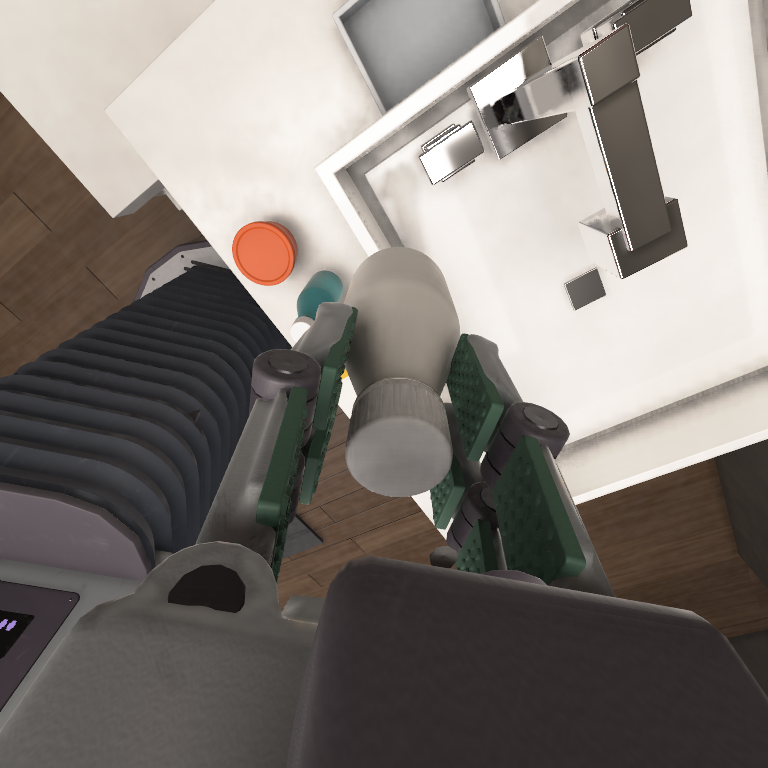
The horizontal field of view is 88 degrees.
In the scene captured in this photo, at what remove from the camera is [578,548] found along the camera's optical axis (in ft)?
0.217

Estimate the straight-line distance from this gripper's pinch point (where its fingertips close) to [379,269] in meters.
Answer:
0.063

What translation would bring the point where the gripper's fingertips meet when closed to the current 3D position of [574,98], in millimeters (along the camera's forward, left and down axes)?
(128, -125, -199)

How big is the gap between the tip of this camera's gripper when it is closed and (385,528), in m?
1.905

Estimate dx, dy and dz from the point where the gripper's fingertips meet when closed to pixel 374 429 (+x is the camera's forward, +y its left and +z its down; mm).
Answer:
(-40, 5, 4)

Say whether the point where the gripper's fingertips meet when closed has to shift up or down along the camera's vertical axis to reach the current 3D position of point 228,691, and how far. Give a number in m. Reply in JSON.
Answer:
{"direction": "down", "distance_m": 0.021}

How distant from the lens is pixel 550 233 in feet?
1.621

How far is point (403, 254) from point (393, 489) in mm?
116

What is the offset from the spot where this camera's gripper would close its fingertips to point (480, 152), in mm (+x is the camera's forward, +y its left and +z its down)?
(233, -87, -225)

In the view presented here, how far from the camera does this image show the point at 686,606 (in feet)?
7.068

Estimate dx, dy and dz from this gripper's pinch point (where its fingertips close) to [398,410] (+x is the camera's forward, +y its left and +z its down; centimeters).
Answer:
(-4.0, 0.0, -0.1)

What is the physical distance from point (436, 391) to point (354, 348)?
0.033m

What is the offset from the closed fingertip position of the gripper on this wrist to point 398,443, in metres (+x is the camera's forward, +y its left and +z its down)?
(-0.038, -0.001, 0.007)

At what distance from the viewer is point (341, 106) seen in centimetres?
44.0

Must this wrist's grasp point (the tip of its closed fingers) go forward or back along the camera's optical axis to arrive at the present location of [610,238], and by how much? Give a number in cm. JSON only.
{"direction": "forward", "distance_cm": 16.0}

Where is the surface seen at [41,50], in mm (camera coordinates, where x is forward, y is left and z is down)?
(535, 466, -454)

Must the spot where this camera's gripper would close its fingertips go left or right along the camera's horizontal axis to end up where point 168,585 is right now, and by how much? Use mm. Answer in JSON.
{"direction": "left", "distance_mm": 28}

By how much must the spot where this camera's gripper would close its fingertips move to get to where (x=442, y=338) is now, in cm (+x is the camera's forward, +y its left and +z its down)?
(0.2, -1.7, -2.3)

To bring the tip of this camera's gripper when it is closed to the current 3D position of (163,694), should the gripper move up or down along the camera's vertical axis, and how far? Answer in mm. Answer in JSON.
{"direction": "down", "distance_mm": 21}

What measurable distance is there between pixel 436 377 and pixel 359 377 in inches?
0.97
